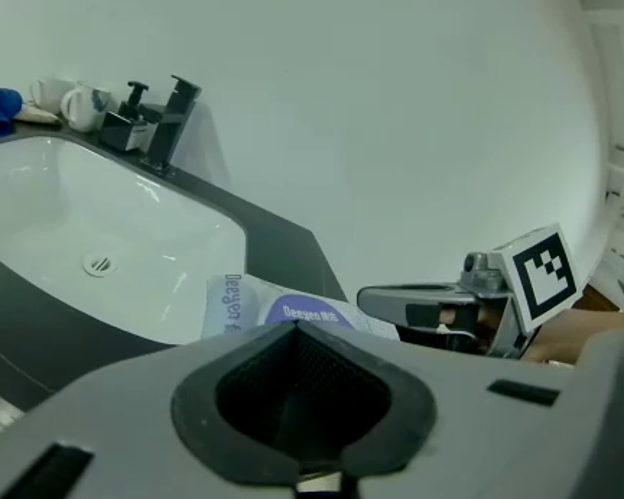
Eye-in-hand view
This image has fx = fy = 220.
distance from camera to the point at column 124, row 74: 10.4 inches.
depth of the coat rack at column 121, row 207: No coat rack in this image.
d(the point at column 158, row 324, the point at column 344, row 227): 19.7 inches.
